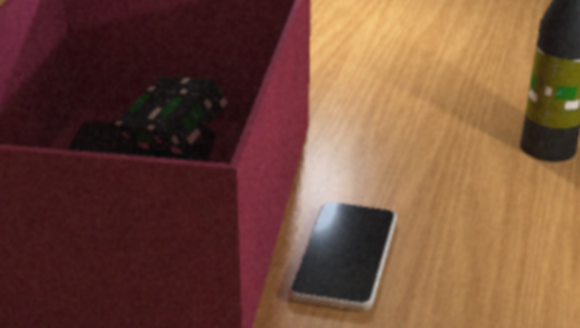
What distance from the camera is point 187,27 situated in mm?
1010

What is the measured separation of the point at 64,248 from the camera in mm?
698

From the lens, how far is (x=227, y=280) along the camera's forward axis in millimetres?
691

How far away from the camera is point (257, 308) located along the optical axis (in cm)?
78.2

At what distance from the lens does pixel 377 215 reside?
0.888 metres

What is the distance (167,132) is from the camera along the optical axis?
91.6cm

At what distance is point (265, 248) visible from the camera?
0.802m

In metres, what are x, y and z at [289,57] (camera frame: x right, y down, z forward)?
(0.000, -0.092, 0.853)

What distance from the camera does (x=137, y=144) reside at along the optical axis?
97.6 centimetres

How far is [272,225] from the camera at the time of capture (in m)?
0.831

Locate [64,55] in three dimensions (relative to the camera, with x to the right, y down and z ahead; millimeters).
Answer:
(-234, -111, 1028)

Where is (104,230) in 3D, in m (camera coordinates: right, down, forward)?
(-0.131, 0.048, 0.685)
